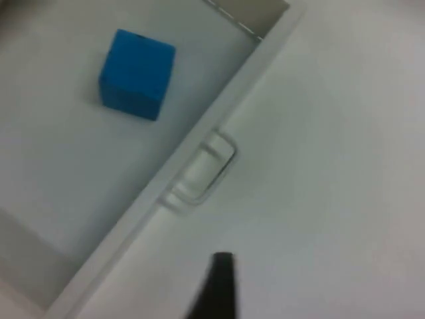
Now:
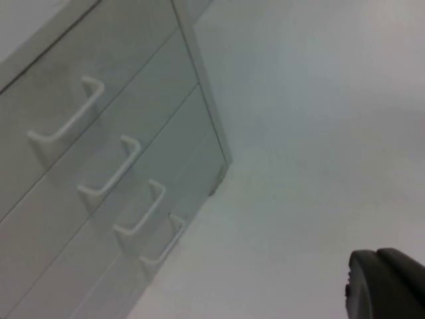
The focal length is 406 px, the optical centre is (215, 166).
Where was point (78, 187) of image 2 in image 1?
out of view
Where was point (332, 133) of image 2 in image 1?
out of view
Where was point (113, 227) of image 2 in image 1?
out of view
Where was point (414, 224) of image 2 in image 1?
[364, 78]
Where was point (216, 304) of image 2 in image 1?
[105, 140]
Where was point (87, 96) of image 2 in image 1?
out of view
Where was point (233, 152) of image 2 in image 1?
out of view
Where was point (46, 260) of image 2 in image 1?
out of view
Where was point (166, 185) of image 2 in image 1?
out of view
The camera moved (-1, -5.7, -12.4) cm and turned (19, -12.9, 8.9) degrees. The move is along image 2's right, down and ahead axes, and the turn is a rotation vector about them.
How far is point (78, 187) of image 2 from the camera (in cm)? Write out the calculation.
Same point in image 1: out of view, so can't triangulate
Estimated depth ≈ 37.2 cm
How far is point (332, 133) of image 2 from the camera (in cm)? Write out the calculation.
Same point in image 1: out of view, so can't triangulate
Estimated depth ≈ 61.8 cm
